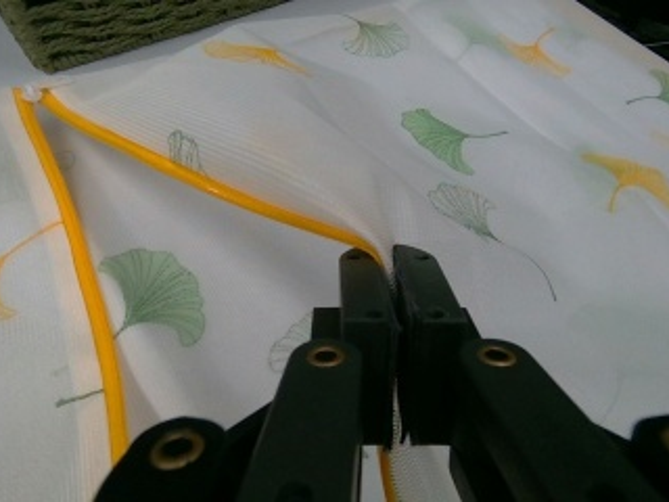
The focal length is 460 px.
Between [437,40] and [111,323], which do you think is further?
[437,40]

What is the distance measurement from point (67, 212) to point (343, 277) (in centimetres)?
15.5

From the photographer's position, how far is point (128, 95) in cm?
20.9

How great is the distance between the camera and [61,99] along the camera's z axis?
212 mm

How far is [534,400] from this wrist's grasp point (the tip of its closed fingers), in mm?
55

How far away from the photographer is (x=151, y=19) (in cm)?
26.5

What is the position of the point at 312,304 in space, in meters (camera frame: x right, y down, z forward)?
(-0.009, 0.023, 0.192)

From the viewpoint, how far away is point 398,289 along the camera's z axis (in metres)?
0.10

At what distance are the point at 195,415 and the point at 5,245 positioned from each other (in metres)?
0.11

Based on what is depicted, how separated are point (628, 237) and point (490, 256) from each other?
8.5 cm

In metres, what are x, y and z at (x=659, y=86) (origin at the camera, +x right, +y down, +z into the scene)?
(0.237, -0.120, 0.323)

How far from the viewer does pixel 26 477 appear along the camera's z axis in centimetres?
15.1

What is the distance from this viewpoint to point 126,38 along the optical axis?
26.4 cm

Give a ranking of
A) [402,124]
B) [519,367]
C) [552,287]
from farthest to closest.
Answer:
1. [402,124]
2. [552,287]
3. [519,367]

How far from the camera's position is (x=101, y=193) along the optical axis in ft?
0.68

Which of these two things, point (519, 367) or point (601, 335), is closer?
point (519, 367)

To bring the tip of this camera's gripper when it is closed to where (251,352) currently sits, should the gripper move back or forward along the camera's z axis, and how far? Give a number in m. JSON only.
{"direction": "forward", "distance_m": 0.068}

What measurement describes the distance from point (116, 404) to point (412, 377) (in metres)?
0.13

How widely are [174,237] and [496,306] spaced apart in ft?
0.49

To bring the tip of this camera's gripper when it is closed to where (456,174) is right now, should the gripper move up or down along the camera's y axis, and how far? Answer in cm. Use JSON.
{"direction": "up", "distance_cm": 5.1}

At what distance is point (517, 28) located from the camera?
0.34m

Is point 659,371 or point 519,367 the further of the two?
point 659,371

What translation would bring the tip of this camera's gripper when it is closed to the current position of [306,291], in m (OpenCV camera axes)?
(-0.024, 0.009, 0.082)

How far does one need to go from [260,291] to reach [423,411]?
4.79 inches

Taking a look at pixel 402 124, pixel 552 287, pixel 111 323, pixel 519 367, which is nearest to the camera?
pixel 519 367

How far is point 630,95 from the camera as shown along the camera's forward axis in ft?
1.03

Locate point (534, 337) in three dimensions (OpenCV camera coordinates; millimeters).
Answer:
(90, 39, 203)
